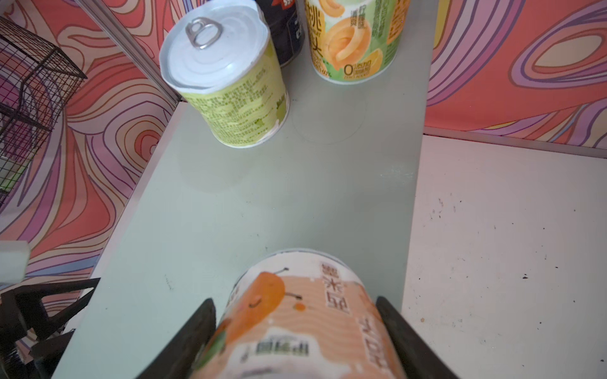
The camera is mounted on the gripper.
Lining my fingers up with the peach can at <355, 29> takes a sideways move of 4.4cm to the right.
For the fingertips to be even with the peach can at <355, 29>, the arm must advance 10.6cm.
